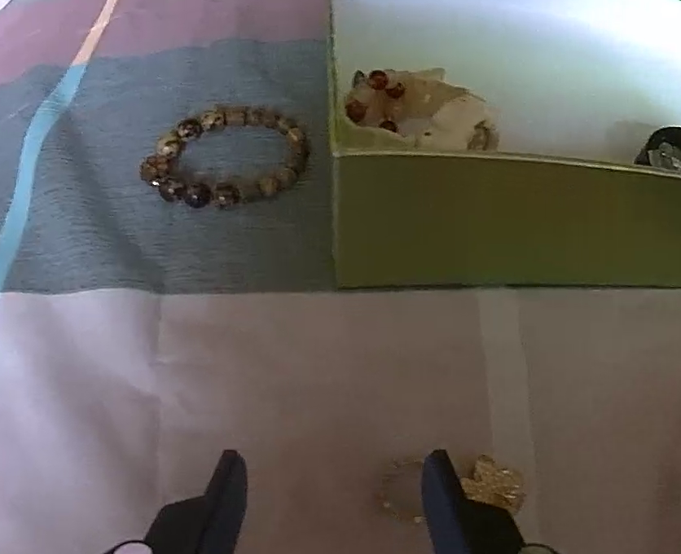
For the log: distance between the spot at pixel [587, 388] and the box seen at [577, 217]?
=> They're about 2.6 inches apart.
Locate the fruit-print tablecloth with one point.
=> I'd need a view that shows the fruit-print tablecloth, and this one doesn't.
Are the camera and the spot at pixel [243, 138] less than 6.6 inches apart? Yes or no?
=> No.
bedsheet visible? Yes or no?
=> Yes.
